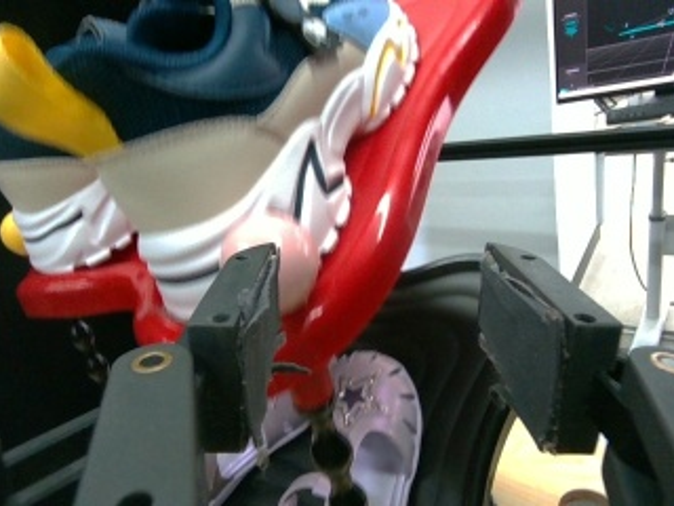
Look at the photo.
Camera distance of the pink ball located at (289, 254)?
0.14 meters
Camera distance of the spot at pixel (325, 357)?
0.15 meters
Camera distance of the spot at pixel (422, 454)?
0.31 meters
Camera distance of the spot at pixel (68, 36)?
1.10 meters
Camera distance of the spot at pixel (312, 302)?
0.15 meters
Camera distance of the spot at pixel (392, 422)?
0.29 meters
